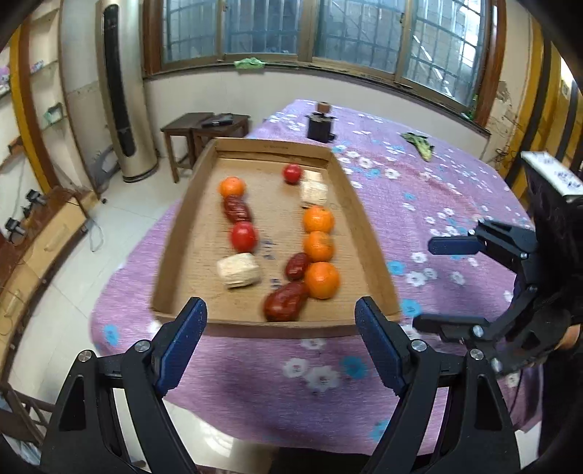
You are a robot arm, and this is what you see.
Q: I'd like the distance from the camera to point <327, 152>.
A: 14.3 inches
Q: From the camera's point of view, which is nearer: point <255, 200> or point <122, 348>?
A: Point <122, 348>
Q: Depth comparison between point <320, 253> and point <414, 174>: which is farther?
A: Point <414, 174>
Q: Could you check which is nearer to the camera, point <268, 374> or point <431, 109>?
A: Point <268, 374>
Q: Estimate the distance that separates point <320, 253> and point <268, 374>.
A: 4.8 inches
